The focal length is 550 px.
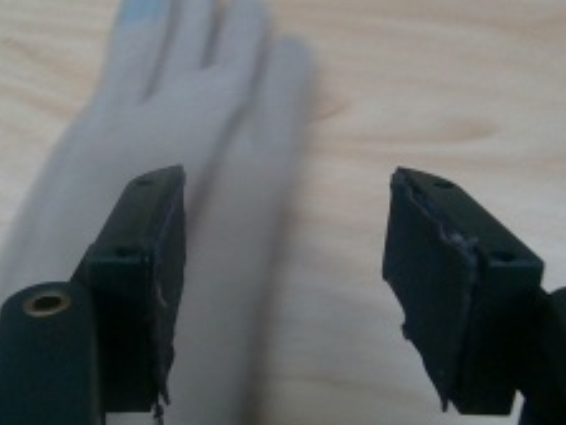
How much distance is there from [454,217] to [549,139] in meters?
0.126

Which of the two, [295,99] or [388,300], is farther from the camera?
[295,99]

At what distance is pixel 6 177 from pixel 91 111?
0.120ft

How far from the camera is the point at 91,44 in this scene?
21.0 cm

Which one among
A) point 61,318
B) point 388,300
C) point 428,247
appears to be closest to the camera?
point 61,318

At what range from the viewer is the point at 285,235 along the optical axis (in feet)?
0.558

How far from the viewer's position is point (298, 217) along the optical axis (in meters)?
0.173

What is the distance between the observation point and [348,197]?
0.583ft

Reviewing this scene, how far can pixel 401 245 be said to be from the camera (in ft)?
0.328

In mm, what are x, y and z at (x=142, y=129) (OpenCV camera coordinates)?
(-45, -27, 171)

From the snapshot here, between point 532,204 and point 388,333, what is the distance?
6.5 cm

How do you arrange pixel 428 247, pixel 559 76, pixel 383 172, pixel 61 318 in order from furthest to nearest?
pixel 559 76 > pixel 383 172 > pixel 428 247 > pixel 61 318

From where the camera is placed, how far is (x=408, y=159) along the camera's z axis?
186 millimetres

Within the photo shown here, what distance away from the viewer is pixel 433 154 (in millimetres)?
187

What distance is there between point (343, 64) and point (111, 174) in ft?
0.321

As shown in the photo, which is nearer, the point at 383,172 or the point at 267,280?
the point at 267,280

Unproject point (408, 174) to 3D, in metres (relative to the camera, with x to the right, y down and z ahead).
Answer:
(0.022, -0.007, 0.101)

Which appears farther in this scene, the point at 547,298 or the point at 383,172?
the point at 383,172

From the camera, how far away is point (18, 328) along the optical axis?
6.5 cm

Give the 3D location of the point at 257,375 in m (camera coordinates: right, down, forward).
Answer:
(-0.007, 0.044, 0.148)

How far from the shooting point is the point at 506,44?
0.215 meters

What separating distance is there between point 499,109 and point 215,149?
0.103 metres

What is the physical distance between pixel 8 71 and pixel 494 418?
0.200 metres
